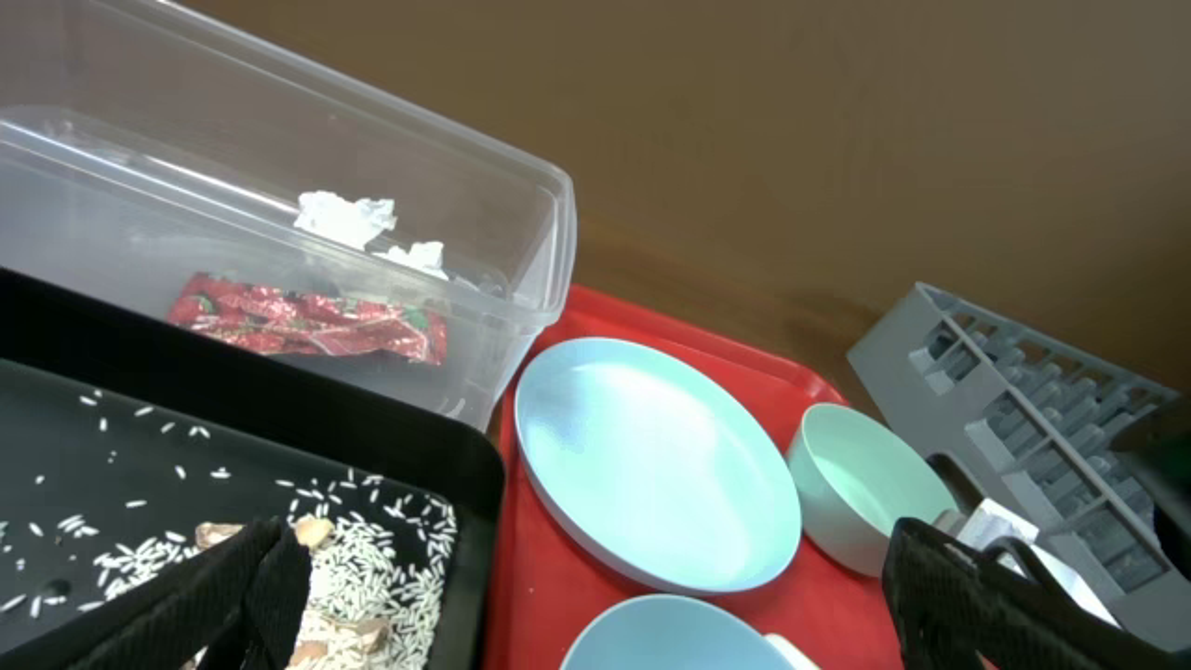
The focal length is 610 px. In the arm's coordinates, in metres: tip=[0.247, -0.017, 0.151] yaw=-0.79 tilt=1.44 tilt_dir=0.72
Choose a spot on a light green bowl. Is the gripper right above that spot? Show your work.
Light green bowl: at (866, 482)
Where the gripper would land: below the image
Offset right in the image ≈ 0.280 m
Offset up in the image ≈ 0.239 m
Image right, in the arm's axes = (cos(yaw), sin(yaw)) = (cos(-0.79), sin(-0.79)) = (0.704, -0.710)
Image up, in the arm's axes = (-sin(yaw), cos(yaw)) = (0.710, 0.704)
Move = offset right * image right + offset up * image up = 0.280 * (0.704, -0.710) + 0.239 * (0.710, 0.704) = (0.367, -0.031) m
Goal = tip + move = (0.247, -0.017) + (0.367, -0.031) = (0.614, -0.048) m
Length of the move = sqrt(0.367^2 + (-0.031)^2) = 0.368 m
Lined up (within 0.02 m)? 0.368 >= 0.02, so no
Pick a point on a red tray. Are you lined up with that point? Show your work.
Red tray: at (821, 605)
Where the gripper would land: below the image
Offset right in the image ≈ 0.212 m
Offset up in the image ≈ 0.133 m
Image right, in the arm's axes = (cos(yaw), sin(yaw)) = (cos(-0.79), sin(-0.79)) = (0.704, -0.710)
Image up, in the arm's axes = (-sin(yaw), cos(yaw)) = (0.710, 0.704)
Move = offset right * image right + offset up * image up = 0.212 * (0.704, -0.710) + 0.133 * (0.710, 0.704) = (0.244, -0.057) m
Goal = tip + move = (0.247, -0.017) + (0.244, -0.057) = (0.491, -0.074) m
Length of the move = sqrt(0.244^2 + (-0.057)^2) = 0.251 m
Lined up (within 0.02 m)? 0.251 >= 0.02, so no
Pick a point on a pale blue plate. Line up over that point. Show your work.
Pale blue plate: at (659, 475)
Where the gripper would land: below the image
Offset right in the image ≈ 0.114 m
Offset up in the image ≈ 0.192 m
Image right, in the arm's axes = (cos(yaw), sin(yaw)) = (cos(-0.79), sin(-0.79)) = (0.704, -0.710)
Image up, in the arm's axes = (-sin(yaw), cos(yaw)) = (0.710, 0.704)
Move = offset right * image right + offset up * image up = 0.114 * (0.704, -0.710) + 0.192 * (0.710, 0.704) = (0.217, 0.054) m
Goal = tip + move = (0.247, -0.017) + (0.217, 0.054) = (0.464, 0.037) m
Length of the move = sqrt(0.217^2 + 0.054^2) = 0.224 m
Lined up already (within 0.02 m)? 0.224 >= 0.02, so no
